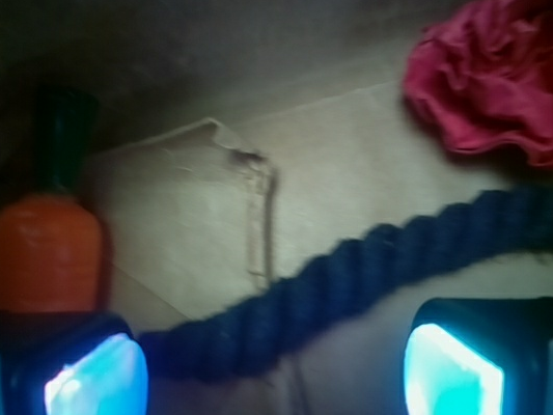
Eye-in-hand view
**Question:** Say which is more distant from the camera: the surface at [250, 87] or the surface at [351, 343].
a. the surface at [250, 87]
b. the surface at [351, 343]
**Answer:** a. the surface at [250, 87]

**Question:** Any idea how far the surface at [158, 97] is from the surface at [167, 279]?
a. 4.1 centimetres
b. 6.0 centimetres
**Answer:** b. 6.0 centimetres

**Question:** How far off is the surface at [142, 154] from the surface at [250, 87]?
a. 7.4 centimetres
b. 4.2 centimetres
c. 2.4 centimetres
**Answer:** b. 4.2 centimetres

**Question:** whats closer to the camera the surface at [487, 45] or the surface at [142, 154]
a. the surface at [487, 45]
b. the surface at [142, 154]
**Answer:** a. the surface at [487, 45]

**Question:** Now find how far the surface at [315, 83] is from the surface at [487, 45].
a. 9.9 centimetres
b. 3.6 centimetres
c. 5.0 centimetres
d. 7.1 centimetres
**Answer:** c. 5.0 centimetres

**Question:** Let me know the depth of the surface at [158, 97].
a. 11.2 centimetres
b. 23.4 centimetres
**Answer:** a. 11.2 centimetres

